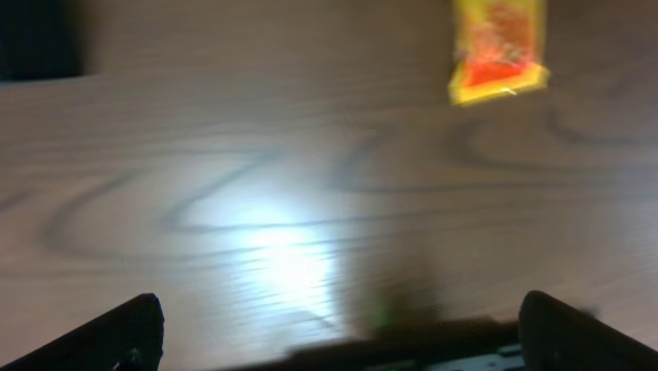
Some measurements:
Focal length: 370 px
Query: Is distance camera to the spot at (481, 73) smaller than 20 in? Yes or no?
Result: yes
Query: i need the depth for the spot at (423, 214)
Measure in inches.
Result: Somewhere near 11.9 in.
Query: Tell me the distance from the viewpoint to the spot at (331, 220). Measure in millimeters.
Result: Somewhere near 300 mm.
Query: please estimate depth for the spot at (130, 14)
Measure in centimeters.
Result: It's about 24.6 cm away.
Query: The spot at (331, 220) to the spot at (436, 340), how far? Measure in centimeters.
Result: About 16.1 cm apart.
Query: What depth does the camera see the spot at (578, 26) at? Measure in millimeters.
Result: Its depth is about 259 mm.
